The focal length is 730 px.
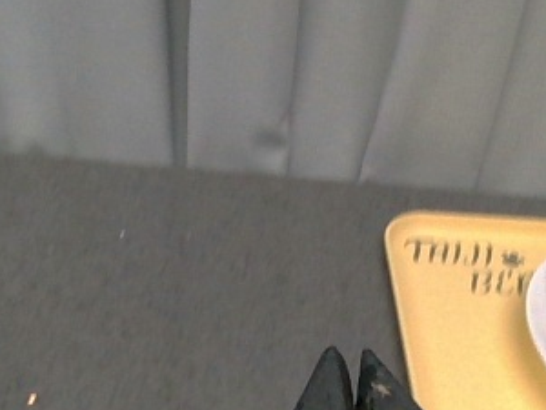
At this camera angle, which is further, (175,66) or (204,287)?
(175,66)

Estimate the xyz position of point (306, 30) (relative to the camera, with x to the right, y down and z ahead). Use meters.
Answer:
(0.025, -0.127, 0.535)

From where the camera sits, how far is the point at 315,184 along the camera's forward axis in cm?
60.4

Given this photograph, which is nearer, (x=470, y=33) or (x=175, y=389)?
(x=175, y=389)

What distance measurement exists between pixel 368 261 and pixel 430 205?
0.096m

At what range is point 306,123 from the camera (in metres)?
0.582

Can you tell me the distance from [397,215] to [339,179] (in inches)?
2.55

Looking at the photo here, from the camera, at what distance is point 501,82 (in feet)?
1.798

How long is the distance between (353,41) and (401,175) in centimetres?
12.5

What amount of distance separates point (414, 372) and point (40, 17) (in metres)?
0.364

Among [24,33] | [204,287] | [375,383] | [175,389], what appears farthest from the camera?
[24,33]

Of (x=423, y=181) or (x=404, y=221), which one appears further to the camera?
(x=423, y=181)

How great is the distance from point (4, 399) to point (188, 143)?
262 millimetres

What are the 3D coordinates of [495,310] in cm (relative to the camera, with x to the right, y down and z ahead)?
(15.0, 7.1, 48.5)

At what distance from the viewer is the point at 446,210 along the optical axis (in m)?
0.584

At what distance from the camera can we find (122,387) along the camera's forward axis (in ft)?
1.350

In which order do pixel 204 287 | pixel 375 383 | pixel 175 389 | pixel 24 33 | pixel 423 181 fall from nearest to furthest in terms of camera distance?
pixel 375 383
pixel 175 389
pixel 204 287
pixel 24 33
pixel 423 181

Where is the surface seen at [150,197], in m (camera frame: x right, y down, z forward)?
(-0.096, -0.005, 0.572)

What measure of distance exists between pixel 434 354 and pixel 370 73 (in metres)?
0.221

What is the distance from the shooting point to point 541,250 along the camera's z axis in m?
0.545

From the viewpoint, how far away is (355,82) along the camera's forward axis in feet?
1.834

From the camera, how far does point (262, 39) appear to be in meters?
0.535

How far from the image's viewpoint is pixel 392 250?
531 mm
